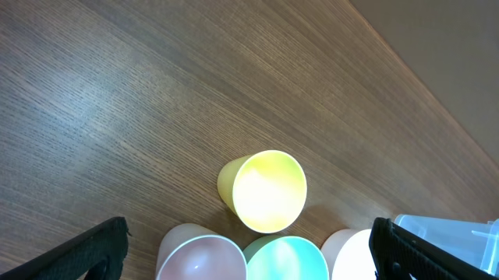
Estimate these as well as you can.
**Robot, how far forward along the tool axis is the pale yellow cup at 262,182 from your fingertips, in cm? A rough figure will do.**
18 cm

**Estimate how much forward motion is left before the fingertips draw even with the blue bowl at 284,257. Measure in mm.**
155 mm

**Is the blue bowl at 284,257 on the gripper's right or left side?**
right

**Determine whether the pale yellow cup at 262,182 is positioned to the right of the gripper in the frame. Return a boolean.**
true

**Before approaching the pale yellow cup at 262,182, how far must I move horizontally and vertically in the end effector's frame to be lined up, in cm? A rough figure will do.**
right: 2 cm, down: 11 cm

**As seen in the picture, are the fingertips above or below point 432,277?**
above

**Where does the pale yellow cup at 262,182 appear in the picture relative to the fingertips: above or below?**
above

